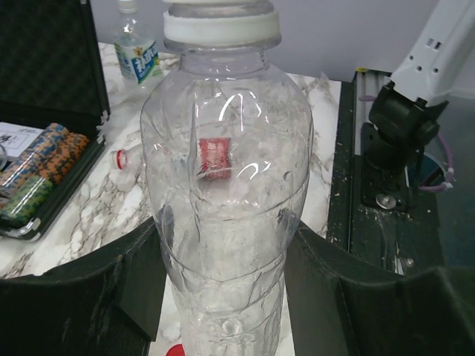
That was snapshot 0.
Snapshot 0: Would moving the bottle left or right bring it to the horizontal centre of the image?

Right

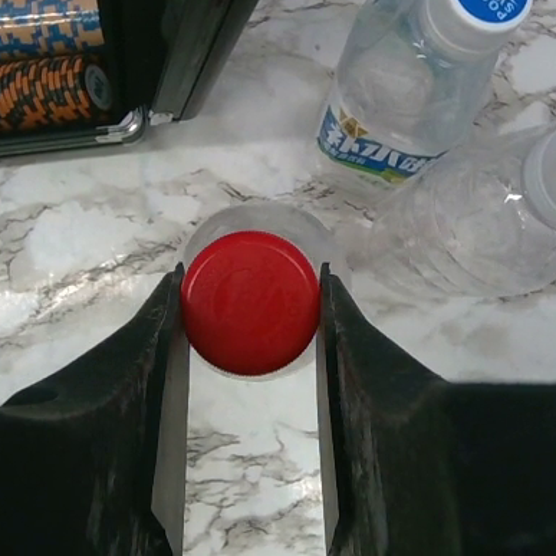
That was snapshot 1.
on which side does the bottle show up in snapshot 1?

Right

